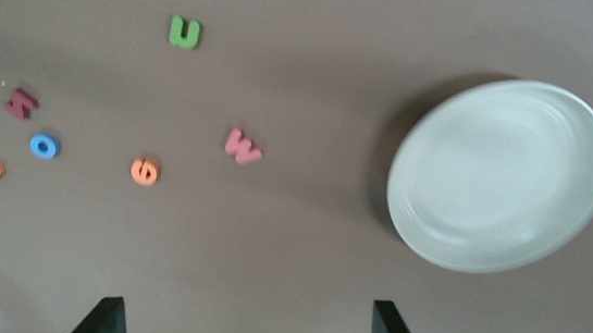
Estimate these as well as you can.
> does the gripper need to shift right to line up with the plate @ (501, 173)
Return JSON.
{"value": true}
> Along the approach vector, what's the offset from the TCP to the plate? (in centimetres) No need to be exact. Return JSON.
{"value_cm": 24}
